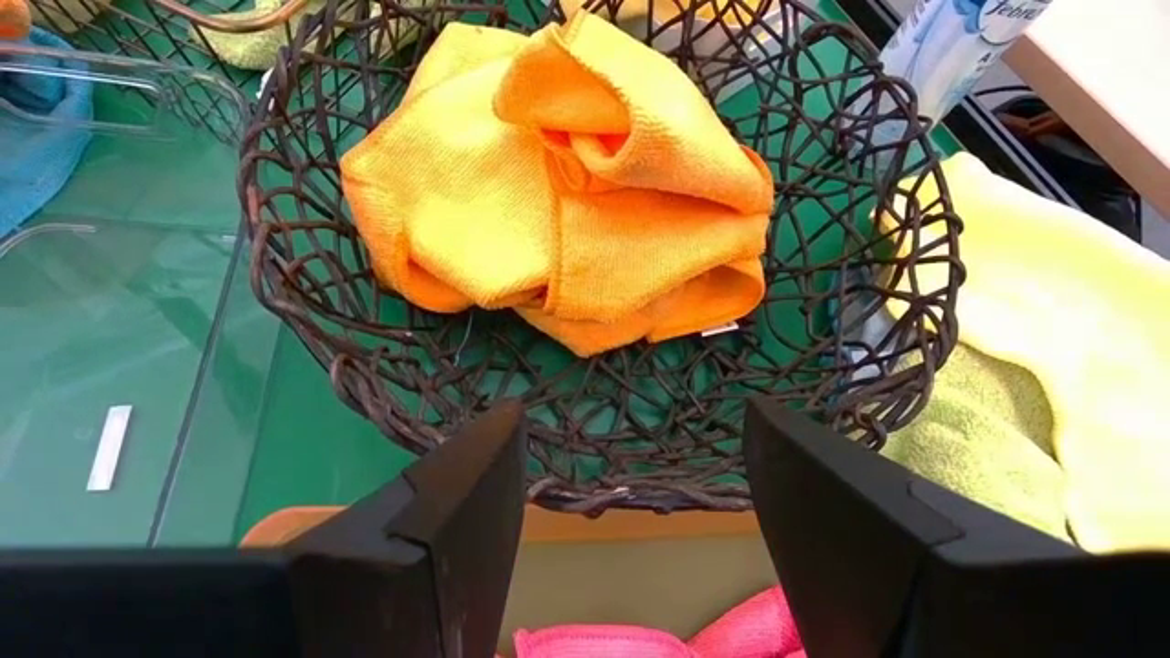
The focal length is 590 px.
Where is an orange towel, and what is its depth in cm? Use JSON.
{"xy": [558, 192], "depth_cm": 26.2}
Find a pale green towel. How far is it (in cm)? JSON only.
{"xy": [973, 445], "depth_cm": 25.9}
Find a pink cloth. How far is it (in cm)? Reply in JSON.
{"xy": [765, 622], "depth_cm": 27.1}
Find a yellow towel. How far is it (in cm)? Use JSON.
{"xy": [1066, 291], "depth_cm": 35.3}
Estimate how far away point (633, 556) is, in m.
0.289
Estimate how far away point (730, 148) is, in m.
0.276
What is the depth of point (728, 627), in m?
0.274
